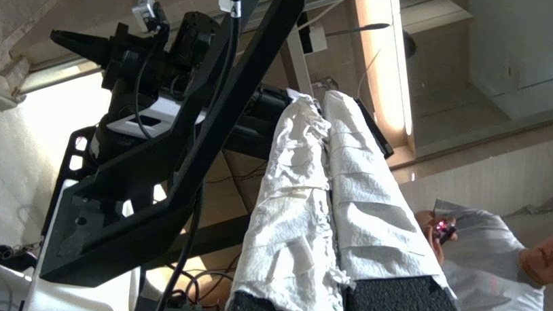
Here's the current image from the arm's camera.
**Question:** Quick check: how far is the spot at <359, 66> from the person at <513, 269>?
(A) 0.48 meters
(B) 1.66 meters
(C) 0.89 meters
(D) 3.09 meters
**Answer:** C

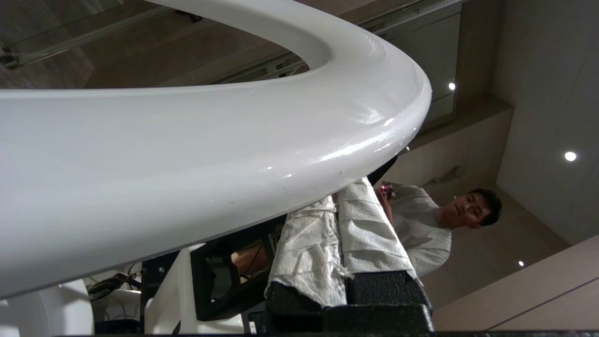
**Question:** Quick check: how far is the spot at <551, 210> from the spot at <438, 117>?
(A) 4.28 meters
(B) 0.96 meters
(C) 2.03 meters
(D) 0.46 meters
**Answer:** B

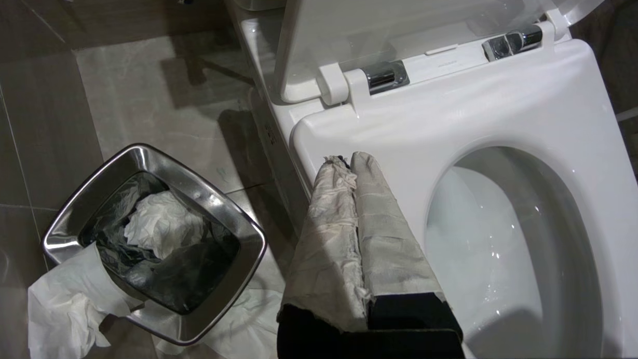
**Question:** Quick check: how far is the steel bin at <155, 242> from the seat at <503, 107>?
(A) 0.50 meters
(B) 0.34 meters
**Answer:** A

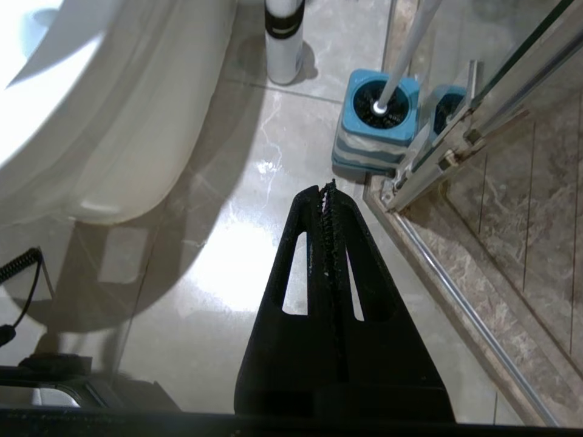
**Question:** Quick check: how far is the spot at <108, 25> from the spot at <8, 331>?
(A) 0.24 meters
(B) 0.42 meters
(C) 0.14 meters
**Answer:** B

